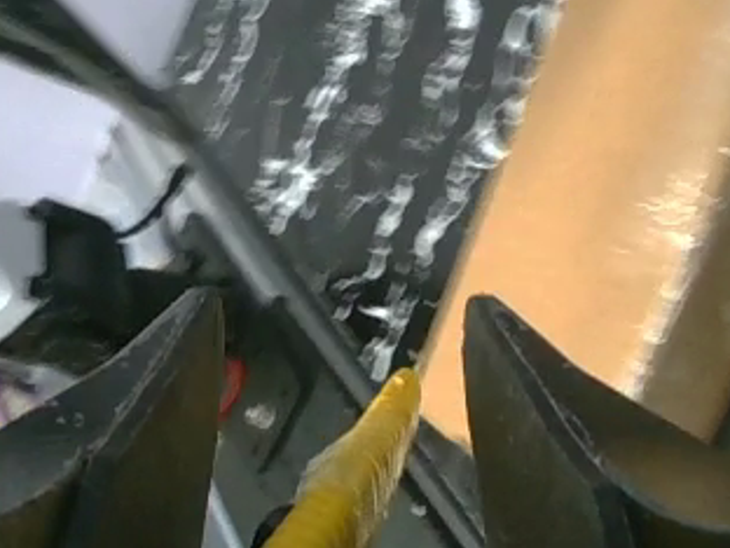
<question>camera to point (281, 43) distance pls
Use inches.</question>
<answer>23.3</answer>
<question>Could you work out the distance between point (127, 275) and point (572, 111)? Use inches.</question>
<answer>11.8</answer>
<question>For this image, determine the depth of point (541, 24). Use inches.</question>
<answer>16.0</answer>
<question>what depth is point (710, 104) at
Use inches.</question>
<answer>10.7</answer>
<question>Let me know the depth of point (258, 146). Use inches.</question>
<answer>23.5</answer>
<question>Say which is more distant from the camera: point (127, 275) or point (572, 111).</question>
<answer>point (127, 275)</answer>
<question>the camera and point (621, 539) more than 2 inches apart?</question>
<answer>no</answer>
